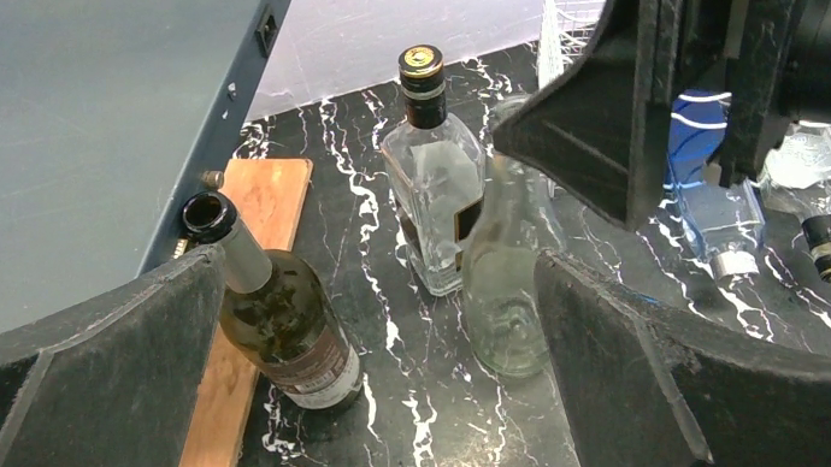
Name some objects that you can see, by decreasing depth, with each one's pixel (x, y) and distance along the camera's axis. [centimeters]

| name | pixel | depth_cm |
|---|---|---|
| clear glass bottle | [435, 164] | 38.0 |
| dark green wine bottle | [276, 309] | 33.1 |

